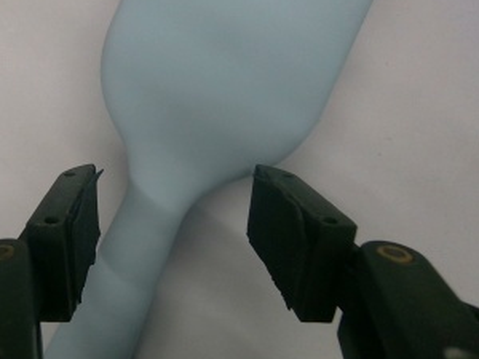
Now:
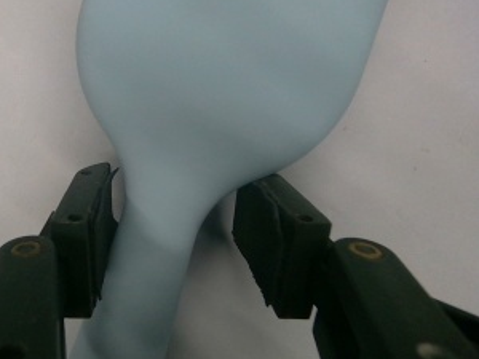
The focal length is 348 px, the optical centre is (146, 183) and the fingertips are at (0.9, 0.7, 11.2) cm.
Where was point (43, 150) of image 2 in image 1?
[62, 141]
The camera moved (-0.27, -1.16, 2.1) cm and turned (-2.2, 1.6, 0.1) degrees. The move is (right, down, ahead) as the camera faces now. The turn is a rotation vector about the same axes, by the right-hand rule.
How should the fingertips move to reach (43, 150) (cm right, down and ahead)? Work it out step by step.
Same point in image 1: (62, 141)
Lens distortion: small
Corrected for the turn = (62, 141) rotated by (2.2, -1.6, -0.1) degrees = (51, 127)
Shift in y = 127 - 150 = -23 px
Pixels from centre = 127 - 183 = -56 px
Depth = (focal length × move down - pixels from centre × move ahead) / shift = (348 × (-1.16) - (-56) × 2.1) / (-23) = (-403.68 - (-117.6)) / (-23) = -286.08 / (-23) = 12.4 cm
Right of the camera = (x - centre x) × depth / focal length = (43 - 146) × 12.4 / 348 = -3.7 cm
Down from the camera = (y - centre y) × depth / focal length = (150 - 183) × 12.4 / 348 = -1.2 cm
Offset = (right, down, depth) - fingertips = (-3.7, -1.2, 12.4) - (0.9, 0.7, 11.2) = (-4.6, -1.9, 1.2) cm
Between the fingers? no
